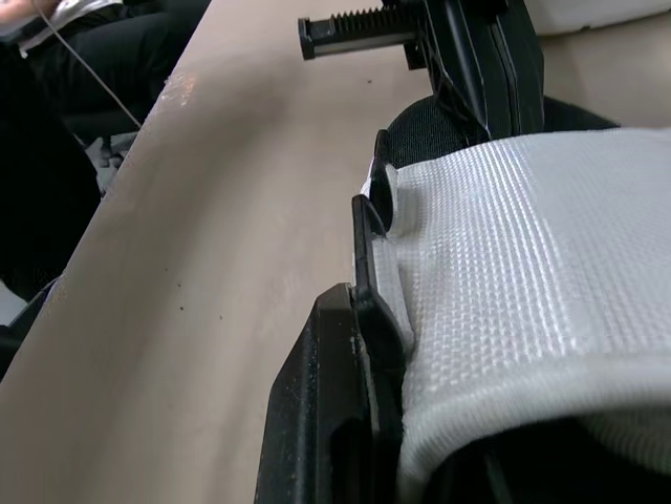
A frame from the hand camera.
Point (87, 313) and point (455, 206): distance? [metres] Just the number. 0.164
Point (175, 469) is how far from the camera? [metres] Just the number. 0.129
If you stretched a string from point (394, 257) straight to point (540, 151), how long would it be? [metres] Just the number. 0.037
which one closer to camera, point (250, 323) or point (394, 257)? point (394, 257)
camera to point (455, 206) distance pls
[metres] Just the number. 0.080
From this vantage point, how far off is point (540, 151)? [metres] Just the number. 0.081
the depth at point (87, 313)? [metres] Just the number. 0.175
